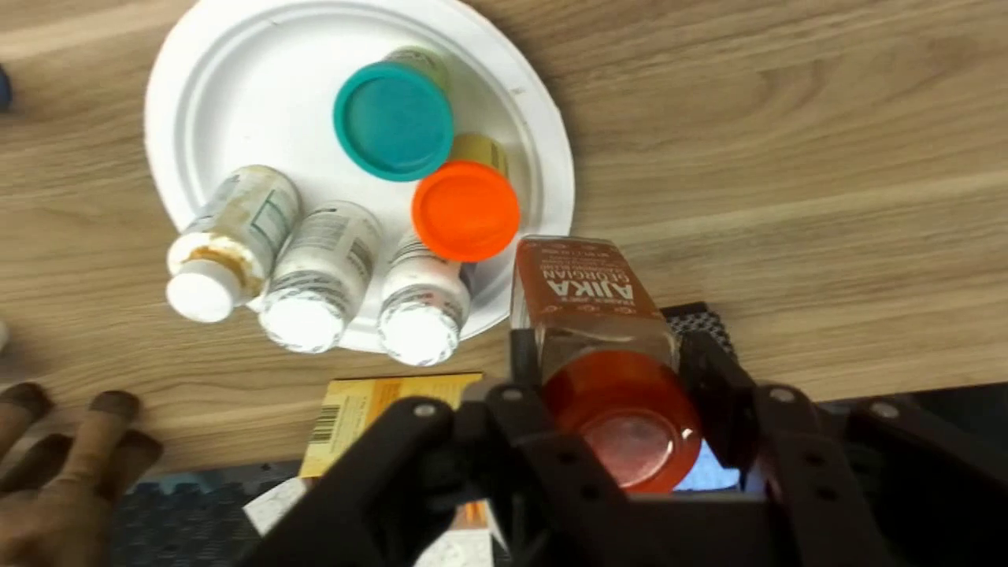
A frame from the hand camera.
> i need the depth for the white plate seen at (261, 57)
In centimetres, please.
approximately 27.8cm
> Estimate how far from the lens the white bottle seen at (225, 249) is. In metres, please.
approximately 0.256m
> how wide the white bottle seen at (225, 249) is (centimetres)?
approximately 4.1cm
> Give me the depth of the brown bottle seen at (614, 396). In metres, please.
approximately 0.136m
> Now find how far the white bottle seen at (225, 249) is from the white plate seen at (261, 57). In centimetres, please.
approximately 9.6cm
